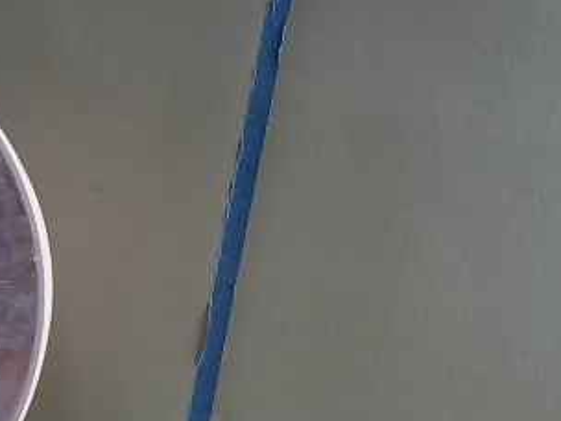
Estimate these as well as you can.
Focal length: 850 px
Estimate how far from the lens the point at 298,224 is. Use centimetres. 37.6
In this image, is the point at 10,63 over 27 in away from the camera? no
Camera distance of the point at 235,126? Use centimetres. 37.5
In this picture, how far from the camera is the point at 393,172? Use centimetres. 37.7
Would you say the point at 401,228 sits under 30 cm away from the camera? no
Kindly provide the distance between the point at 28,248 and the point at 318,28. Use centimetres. 15.6
